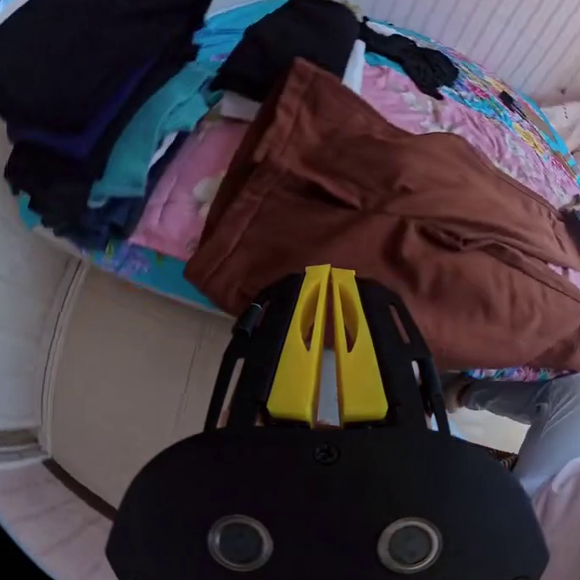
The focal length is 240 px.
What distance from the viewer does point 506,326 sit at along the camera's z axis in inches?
13.23

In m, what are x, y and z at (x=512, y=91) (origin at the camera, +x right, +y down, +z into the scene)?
(1.572, -1.466, 0.825)

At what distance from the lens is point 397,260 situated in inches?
13.41

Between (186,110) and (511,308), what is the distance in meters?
0.694

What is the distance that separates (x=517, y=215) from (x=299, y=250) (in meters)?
0.565

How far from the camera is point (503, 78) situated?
2.947ft

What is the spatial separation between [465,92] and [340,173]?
1.047 m

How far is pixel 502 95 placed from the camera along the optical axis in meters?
0.708

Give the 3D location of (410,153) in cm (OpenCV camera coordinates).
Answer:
(22.8, -26.5, 37.6)

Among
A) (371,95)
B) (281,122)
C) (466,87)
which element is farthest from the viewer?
(466,87)

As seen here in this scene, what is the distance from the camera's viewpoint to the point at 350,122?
0.361 metres

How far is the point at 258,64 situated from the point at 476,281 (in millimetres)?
571

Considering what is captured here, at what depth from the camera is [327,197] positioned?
0.358 metres

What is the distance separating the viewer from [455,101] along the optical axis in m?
0.588

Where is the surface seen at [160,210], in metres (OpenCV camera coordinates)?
(-0.239, -0.135, 0.391)

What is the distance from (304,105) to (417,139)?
25.0 cm

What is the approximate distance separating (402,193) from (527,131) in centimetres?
123.6

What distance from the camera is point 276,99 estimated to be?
32.4 centimetres

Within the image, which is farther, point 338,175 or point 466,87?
point 466,87

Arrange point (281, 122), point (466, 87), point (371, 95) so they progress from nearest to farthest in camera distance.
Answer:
point (281, 122)
point (371, 95)
point (466, 87)

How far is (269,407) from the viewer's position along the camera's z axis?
2.64 inches

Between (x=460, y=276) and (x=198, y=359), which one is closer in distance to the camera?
(x=460, y=276)

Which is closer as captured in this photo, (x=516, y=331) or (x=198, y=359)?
(x=516, y=331)
